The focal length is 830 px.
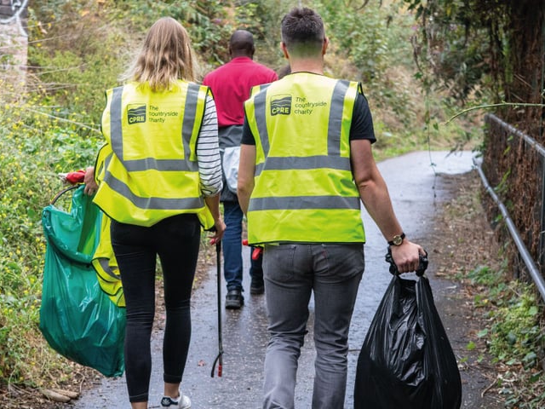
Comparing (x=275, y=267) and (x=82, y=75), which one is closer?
(x=275, y=267)

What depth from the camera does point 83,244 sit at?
4457 millimetres

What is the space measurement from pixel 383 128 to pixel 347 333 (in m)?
18.5

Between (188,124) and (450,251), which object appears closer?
(188,124)

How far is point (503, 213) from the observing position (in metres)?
7.45

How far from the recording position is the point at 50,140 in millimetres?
8136

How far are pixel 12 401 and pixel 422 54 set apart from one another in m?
6.27

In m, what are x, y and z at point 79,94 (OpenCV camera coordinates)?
(-2.39, -1.37, 10.38)

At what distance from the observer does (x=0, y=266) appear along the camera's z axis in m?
5.18

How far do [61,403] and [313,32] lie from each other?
8.44 feet

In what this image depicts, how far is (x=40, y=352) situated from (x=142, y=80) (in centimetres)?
198

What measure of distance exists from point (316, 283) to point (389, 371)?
0.49 m

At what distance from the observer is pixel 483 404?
186 inches

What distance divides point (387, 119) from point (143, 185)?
764 inches

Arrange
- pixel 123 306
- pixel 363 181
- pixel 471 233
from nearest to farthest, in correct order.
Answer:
1. pixel 363 181
2. pixel 123 306
3. pixel 471 233

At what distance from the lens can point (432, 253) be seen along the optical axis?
347 inches

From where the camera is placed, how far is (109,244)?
170 inches

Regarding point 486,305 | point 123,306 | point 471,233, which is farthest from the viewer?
point 471,233

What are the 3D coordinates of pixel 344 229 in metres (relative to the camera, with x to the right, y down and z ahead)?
(0.31, 0.11, 3.52)

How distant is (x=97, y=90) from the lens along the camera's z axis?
10442 millimetres

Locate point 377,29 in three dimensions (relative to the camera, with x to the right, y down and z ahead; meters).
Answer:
(2.94, -4.89, 23.14)

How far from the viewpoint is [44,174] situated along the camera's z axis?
7.13 m
